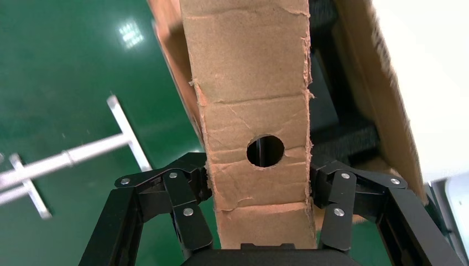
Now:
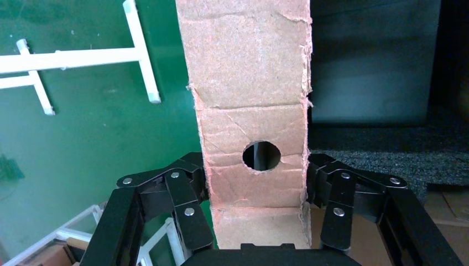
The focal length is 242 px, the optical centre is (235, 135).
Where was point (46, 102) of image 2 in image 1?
[41, 206]
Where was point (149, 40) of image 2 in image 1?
[133, 124]
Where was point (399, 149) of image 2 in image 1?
[326, 141]
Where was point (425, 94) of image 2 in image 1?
[332, 105]
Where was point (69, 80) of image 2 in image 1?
[63, 178]
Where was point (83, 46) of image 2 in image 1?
[74, 144]
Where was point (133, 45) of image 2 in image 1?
[120, 131]
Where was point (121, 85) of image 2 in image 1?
[114, 168]
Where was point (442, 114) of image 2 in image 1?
[349, 115]
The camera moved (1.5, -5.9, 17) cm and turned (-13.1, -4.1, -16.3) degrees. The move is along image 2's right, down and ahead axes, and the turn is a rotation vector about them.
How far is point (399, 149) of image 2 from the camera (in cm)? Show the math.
In image 1: (326, 141)
Lens distortion: small
With the camera's turn undone = (326, 141) rotated by (13.1, 4.1, 16.3) degrees = (349, 114)
Disparity in x = 349 - 399 = -50 px
Pixels from centre = 349 - 235 = 114 px
Depth = (focal length × move right - pixels from centre × move ahead) / disparity = (242 × 1.5 - 114 × 17) / (-50) = (363 - 1938) / (-50) = -1575 / (-50) = 31.5 cm
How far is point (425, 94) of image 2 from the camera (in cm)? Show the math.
In image 1: (332, 105)
Lens distortion: small
With the camera's turn undone = (332, 105) rotated by (13.1, 4.1, 16.3) degrees = (370, 79)
Disparity in x = 370 - 425 = -55 px
Pixels from centre = 370 - 235 = 135 px
Depth = (focal length × move right - pixels from centre × move ahead) / disparity = (242 × 1.5 - 135 × 17) / (-55) = (363 - 2295) / (-55) = -1932 / (-55) = 35.1 cm
